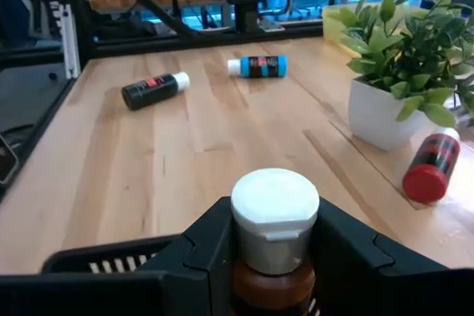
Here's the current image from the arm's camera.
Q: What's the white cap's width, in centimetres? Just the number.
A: 2
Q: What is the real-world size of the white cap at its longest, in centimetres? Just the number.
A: 3
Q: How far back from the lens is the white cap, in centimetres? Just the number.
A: 8
